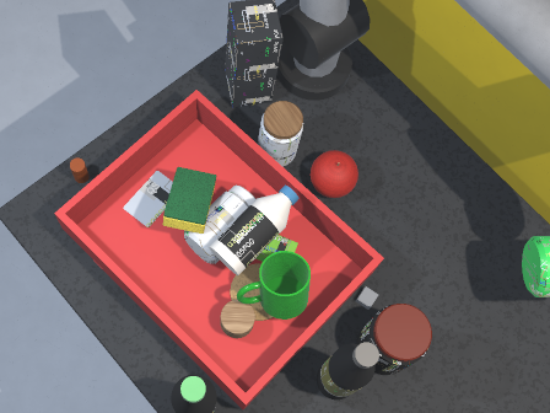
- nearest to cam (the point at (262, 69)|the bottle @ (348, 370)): the bottle @ (348, 370)
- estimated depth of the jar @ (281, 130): 1163 millimeters
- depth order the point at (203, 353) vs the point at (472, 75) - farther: the point at (472, 75)
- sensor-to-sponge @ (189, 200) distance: 1138 millimeters
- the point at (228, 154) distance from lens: 1269 millimeters
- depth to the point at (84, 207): 1173 millimeters
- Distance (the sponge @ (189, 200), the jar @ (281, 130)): 176 millimeters
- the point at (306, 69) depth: 1284 millimeters
